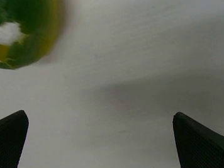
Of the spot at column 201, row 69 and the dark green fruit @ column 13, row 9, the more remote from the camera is the spot at column 201, row 69.
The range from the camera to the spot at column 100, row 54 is 21.5 cm.
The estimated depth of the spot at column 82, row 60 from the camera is 22.1 cm.
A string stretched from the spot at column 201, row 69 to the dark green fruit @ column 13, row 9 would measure 14.8 cm.
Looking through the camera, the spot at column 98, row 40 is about 21.0 cm away.
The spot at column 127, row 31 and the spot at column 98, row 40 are 2.6 cm apart.
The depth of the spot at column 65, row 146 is 26.6 cm.
